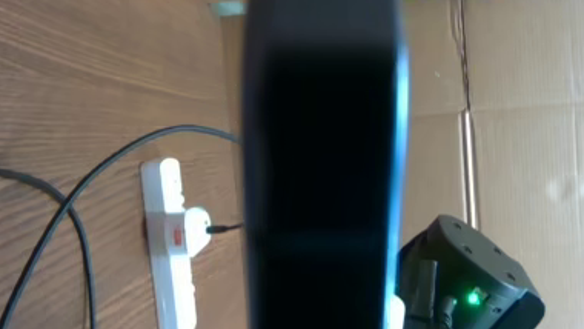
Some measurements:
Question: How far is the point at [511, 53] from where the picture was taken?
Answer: About 876 mm.

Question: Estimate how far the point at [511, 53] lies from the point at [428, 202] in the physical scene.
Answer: About 308 mm.

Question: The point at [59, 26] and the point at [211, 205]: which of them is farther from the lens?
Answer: The point at [211, 205].

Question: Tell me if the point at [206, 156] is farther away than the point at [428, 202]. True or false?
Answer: False.

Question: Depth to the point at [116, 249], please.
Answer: About 486 mm.

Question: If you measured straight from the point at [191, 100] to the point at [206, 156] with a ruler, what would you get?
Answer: About 93 mm.

